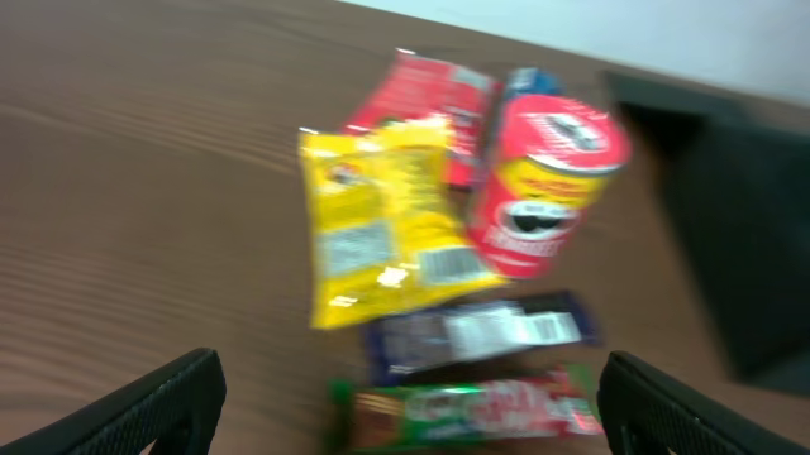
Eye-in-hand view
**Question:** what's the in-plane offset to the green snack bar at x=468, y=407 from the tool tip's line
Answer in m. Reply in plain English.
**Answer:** The sideways and vertical offset from the gripper's axis to the green snack bar at x=468, y=407 is 0.030m right and 0.095m down.

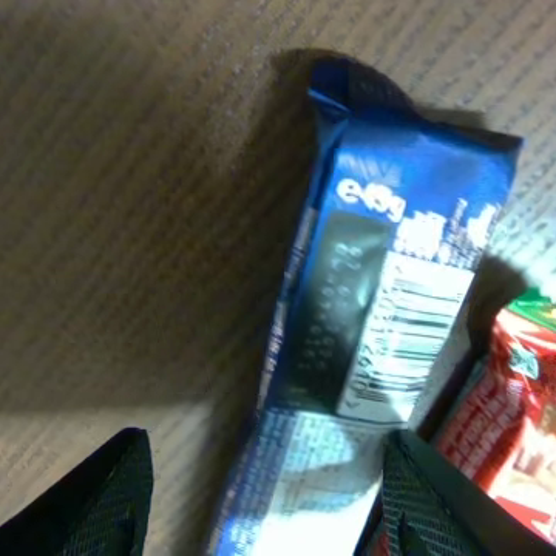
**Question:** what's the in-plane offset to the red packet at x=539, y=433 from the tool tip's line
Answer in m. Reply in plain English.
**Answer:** The sideways and vertical offset from the gripper's axis to the red packet at x=539, y=433 is 0.052m right and 0.006m up.

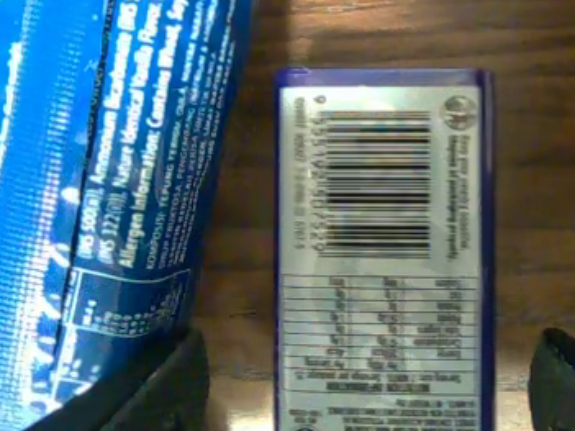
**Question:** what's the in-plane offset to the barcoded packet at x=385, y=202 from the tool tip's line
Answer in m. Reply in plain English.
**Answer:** The sideways and vertical offset from the gripper's axis to the barcoded packet at x=385, y=202 is 0.004m right and 0.027m up.

